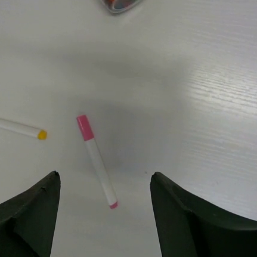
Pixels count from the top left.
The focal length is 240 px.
How far into the scene is the yellow-ended pen at pixel [4, 124], counting from the camera? Round it.
31 centimeters
Relative to where the hand is now, is the yellow-ended pen at pixel [4, 124] left or right?
left
The pink-ended pen at pixel [97, 159] — how far ahead of the fingertips along the approach axis? Round it.
9 centimeters
Does the pink-ended pen at pixel [97, 159] lie left or right of the jaws?
left
